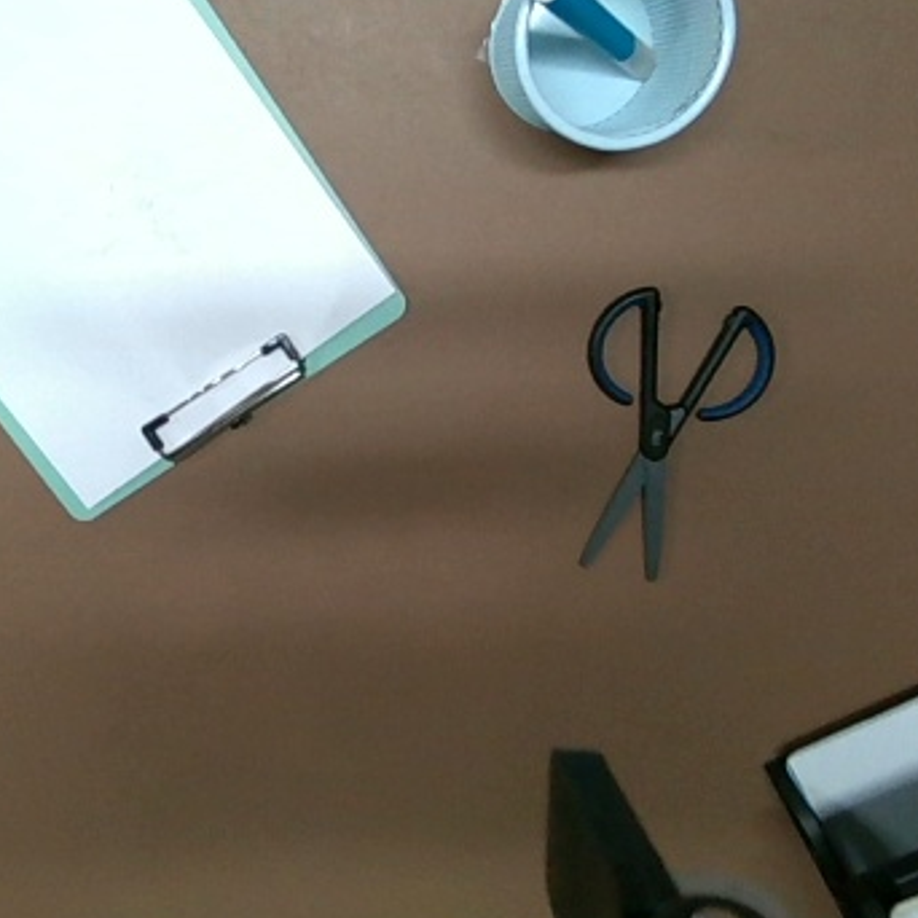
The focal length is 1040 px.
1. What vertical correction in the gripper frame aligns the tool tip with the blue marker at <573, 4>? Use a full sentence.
The gripper's vertical error to the blue marker at <573, 4>, expressed in its own frame, is 7.6 inches up.
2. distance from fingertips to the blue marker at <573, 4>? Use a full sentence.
Right now, the blue marker at <573, 4> is 14.9 inches from the gripper tips.
